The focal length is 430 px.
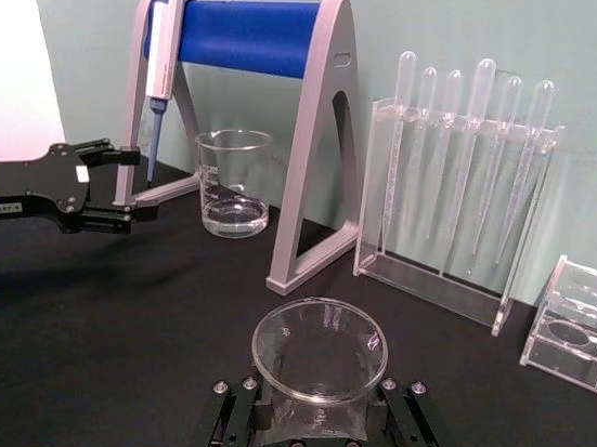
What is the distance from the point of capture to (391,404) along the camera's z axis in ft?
0.44

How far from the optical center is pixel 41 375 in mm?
328

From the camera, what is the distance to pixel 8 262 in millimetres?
463

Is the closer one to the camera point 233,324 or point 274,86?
point 233,324

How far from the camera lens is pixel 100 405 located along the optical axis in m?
0.31

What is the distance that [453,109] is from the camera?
0.37 m

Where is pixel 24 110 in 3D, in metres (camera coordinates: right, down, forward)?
(-0.608, -0.250, 0.932)

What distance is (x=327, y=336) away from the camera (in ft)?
0.54

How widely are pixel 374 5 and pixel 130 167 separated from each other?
35.6 centimetres

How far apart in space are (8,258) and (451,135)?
491 mm

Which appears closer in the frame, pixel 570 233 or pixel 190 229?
pixel 570 233

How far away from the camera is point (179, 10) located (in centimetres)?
46.5

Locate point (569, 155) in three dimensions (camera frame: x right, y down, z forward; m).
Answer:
(0.236, -0.060, 0.369)

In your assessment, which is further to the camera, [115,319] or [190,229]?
[190,229]

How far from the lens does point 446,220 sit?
0.45m

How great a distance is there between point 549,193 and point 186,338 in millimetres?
353

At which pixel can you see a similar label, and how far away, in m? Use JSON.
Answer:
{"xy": [2, 209], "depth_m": 0.324}

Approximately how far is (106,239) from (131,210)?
0.19 m
